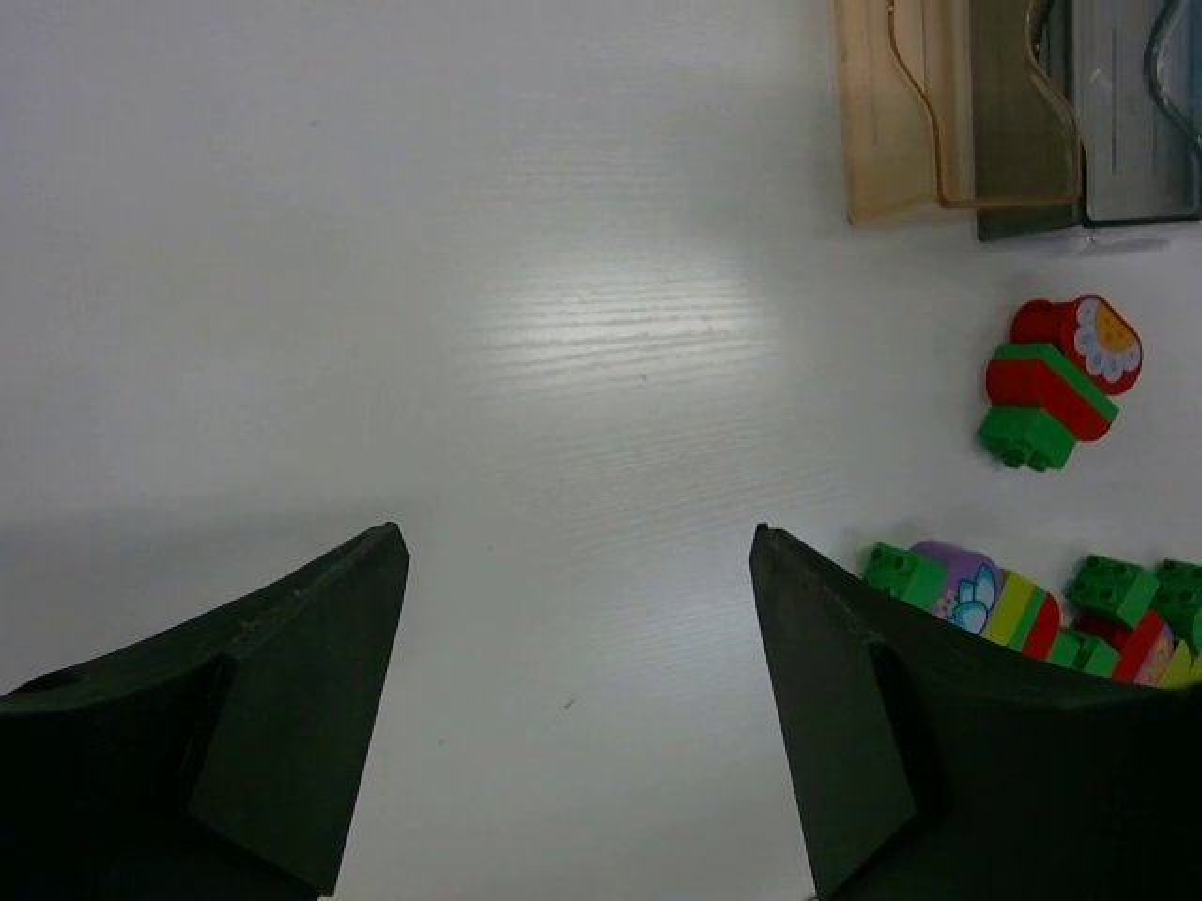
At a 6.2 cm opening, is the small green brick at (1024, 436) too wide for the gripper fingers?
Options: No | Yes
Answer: No
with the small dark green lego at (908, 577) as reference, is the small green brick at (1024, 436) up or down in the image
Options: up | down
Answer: up
